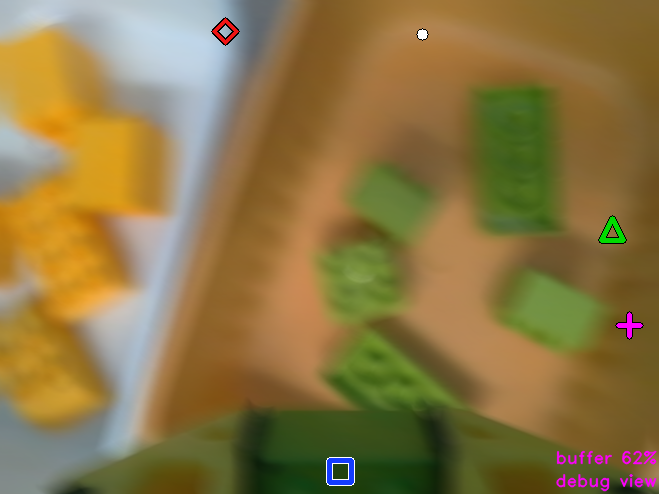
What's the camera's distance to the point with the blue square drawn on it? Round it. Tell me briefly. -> Looks like 7 cm.
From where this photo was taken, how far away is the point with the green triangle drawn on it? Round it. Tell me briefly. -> Estimated at 20 cm.
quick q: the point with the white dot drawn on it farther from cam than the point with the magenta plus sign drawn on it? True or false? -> true
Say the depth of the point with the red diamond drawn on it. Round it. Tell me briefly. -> That's 17 cm.
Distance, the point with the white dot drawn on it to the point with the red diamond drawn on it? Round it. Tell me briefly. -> They're about 10 cm apart.
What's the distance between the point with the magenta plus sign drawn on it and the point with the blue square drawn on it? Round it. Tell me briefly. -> The distance is about 16 cm.
